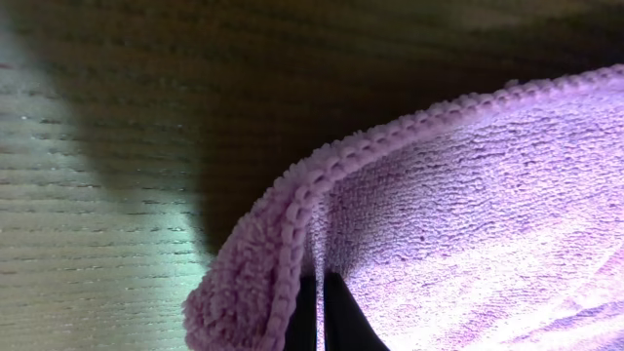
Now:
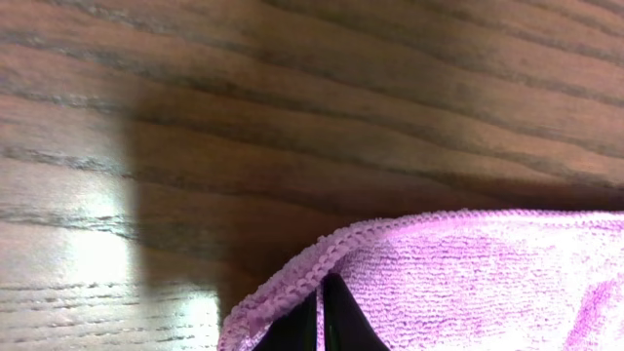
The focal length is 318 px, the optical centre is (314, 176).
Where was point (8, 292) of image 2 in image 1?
out of view
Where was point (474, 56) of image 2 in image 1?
out of view
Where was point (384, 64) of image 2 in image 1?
out of view
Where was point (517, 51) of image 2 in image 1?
out of view
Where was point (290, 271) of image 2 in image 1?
moved
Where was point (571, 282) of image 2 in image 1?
out of view
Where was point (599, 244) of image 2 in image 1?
out of view
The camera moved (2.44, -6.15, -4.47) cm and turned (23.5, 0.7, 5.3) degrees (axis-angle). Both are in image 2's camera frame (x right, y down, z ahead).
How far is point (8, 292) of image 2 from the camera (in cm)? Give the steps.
Same point in image 1: out of view, so can't triangulate
Estimated depth ≈ 7.4 cm
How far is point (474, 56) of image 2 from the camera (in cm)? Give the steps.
Same point in image 1: out of view, so can't triangulate
Estimated depth ≈ 9.0 cm
